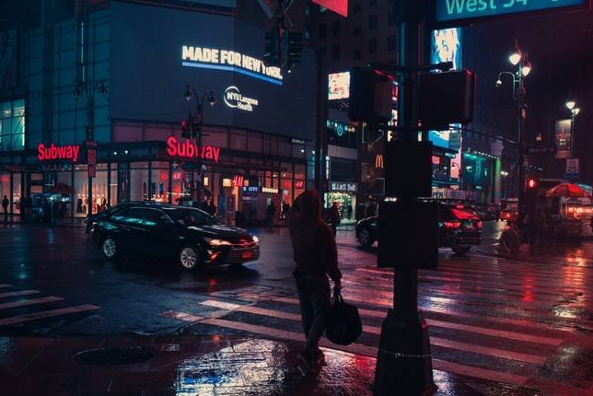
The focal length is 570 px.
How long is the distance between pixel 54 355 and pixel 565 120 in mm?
68771

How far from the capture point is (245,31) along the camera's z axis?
46.9 metres

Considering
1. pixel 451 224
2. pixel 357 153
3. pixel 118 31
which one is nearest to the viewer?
pixel 451 224

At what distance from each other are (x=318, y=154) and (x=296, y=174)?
2611cm

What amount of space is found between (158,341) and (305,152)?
4806 centimetres

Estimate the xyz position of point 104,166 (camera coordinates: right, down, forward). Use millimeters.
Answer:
(-15211, -2513, 44723)

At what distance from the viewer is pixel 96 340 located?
7346 millimetres

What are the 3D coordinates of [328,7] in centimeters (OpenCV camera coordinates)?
(66, -394, 1182)

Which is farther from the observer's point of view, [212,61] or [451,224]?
[212,61]

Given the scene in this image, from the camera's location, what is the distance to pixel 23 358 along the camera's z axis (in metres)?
6.39

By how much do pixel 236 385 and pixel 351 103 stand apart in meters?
2.95

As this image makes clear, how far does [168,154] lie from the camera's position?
3954 cm

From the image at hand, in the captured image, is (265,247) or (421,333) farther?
(265,247)

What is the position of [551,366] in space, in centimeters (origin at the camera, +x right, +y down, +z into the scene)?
(298, 197, 661)

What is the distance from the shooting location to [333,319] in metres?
5.72

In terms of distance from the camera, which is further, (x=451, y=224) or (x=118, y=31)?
(x=118, y=31)

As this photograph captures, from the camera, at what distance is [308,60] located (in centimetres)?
5466

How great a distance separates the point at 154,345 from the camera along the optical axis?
7.05 m

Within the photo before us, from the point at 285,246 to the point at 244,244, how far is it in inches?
317

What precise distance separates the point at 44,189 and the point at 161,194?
33.3 feet

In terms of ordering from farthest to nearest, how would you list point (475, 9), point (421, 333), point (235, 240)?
point (235, 240), point (475, 9), point (421, 333)

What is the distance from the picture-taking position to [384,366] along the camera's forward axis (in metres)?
5.32

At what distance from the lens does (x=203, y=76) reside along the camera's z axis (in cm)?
4510
